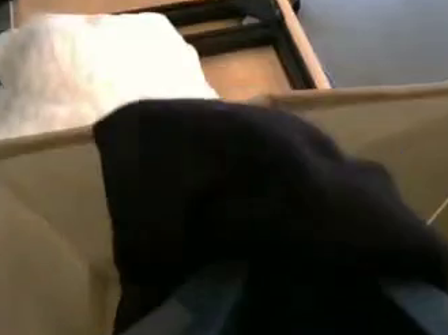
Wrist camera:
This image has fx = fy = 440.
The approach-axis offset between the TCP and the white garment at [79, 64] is 0.232m.
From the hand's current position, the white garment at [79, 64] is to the left.
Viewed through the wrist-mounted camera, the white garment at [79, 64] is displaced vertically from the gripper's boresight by 0.024m up.
